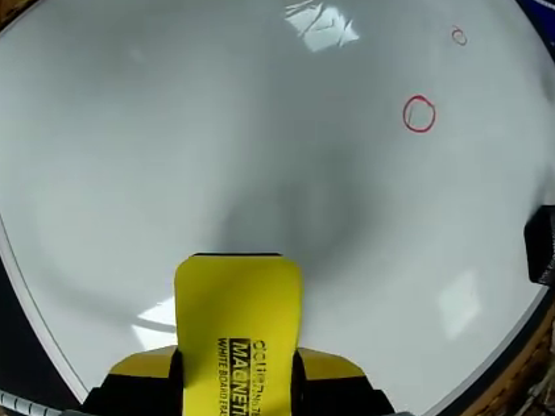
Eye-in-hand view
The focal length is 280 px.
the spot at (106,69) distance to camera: 16 cm
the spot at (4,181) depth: 15 cm
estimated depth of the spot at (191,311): 9 cm
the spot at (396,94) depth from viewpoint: 20 cm
